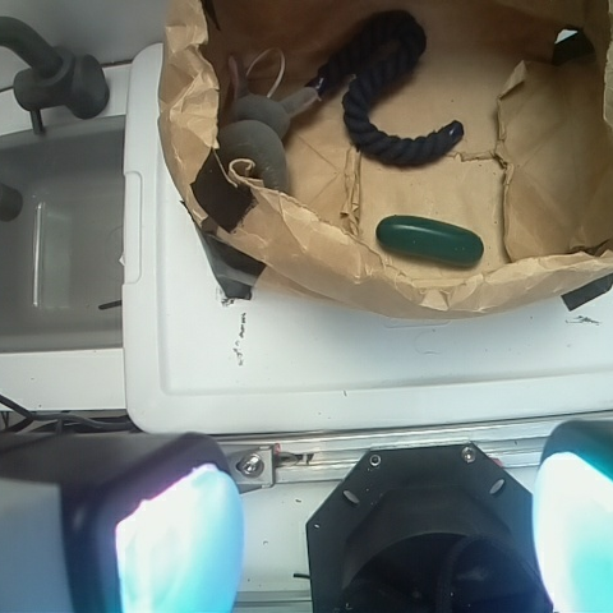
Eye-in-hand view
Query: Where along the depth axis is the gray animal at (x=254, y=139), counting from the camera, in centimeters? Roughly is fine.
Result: Roughly 26 cm
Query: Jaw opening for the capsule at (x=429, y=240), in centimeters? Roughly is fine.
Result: Roughly 3 cm
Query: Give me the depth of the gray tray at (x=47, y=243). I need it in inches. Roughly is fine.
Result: Roughly 12 in
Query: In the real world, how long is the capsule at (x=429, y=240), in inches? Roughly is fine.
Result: Roughly 3 in
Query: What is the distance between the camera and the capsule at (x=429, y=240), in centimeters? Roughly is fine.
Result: Roughly 28 cm
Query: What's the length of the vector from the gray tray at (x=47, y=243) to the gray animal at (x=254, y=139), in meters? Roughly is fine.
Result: Roughly 0.19 m
